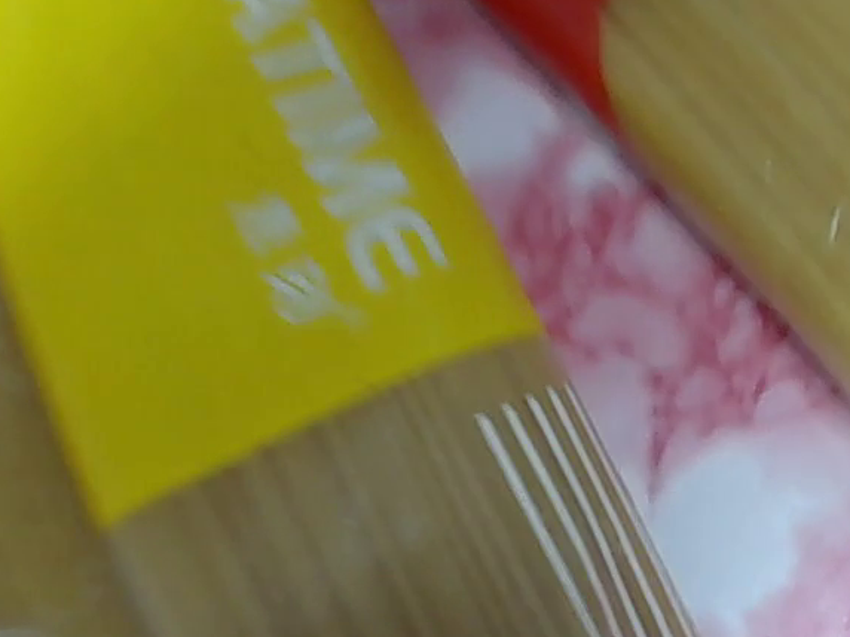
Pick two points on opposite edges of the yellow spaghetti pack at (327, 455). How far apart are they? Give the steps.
Real span ≈ 7.7 cm
Endpoints: (120, 561), (546, 344)
Apparent span = √((546 − 120)² + (561 − 344)²) = 478 px
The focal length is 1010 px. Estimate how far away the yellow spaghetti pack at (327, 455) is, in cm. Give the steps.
Depth = focal length × real span ÷ apparent span = 1010 × 7.7 ÷ 478 = 16.3 cm
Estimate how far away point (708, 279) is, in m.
0.198
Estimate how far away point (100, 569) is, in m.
0.155
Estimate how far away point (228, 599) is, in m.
0.149
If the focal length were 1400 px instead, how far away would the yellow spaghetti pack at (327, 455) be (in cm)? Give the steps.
Depth = focal length × real span ÷ apparent span = 1400 × 7.7 ÷ 478 = 22.6 cm
